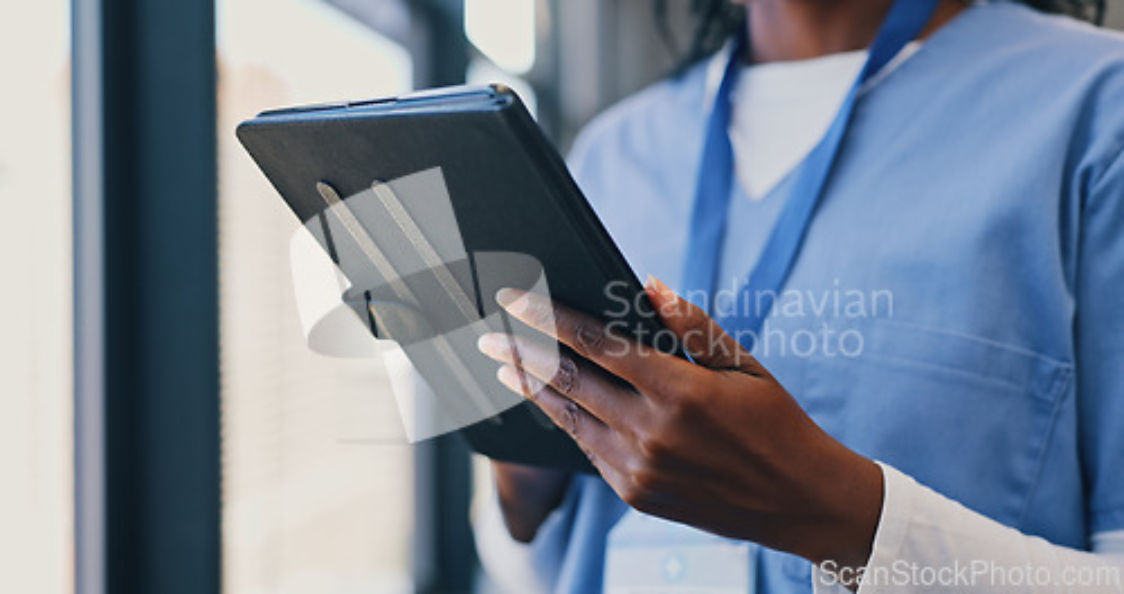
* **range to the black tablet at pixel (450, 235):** 601 millimeters
